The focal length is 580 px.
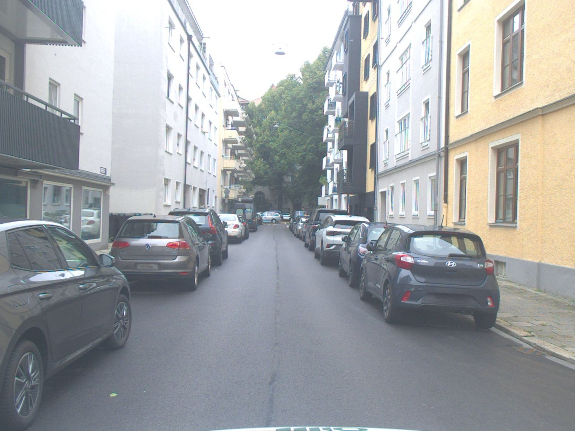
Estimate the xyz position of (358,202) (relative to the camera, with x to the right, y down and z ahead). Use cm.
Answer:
(490, -89, 3974)

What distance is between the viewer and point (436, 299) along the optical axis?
8544 mm

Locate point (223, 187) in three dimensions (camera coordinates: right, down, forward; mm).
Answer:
(-6542, -2740, 59717)

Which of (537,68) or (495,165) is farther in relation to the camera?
(495,165)

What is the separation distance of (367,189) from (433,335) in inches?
1117

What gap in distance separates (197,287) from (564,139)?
809 centimetres

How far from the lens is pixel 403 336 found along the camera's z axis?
26.9ft

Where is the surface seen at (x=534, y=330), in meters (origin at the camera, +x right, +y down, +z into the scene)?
(3.71, 1.64, 8.69)

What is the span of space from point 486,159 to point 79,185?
12.2m

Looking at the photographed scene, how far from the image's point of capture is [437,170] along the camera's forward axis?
2070cm

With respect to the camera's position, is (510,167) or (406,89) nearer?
(510,167)

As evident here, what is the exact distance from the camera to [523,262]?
1363 cm

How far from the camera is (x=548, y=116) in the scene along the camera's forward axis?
41.6 feet

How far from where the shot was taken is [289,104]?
2640 inches

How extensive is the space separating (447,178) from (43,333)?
17.0 m

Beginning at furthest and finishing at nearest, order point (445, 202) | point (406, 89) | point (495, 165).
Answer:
point (406, 89) → point (445, 202) → point (495, 165)

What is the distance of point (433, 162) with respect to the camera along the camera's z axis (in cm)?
2166

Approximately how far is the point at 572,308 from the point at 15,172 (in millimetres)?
11985

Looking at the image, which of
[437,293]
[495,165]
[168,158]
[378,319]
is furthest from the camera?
[168,158]

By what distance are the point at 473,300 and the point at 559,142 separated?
5393mm

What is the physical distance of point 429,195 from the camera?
72.3 ft

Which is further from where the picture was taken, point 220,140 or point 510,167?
point 220,140

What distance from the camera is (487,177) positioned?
16.0m
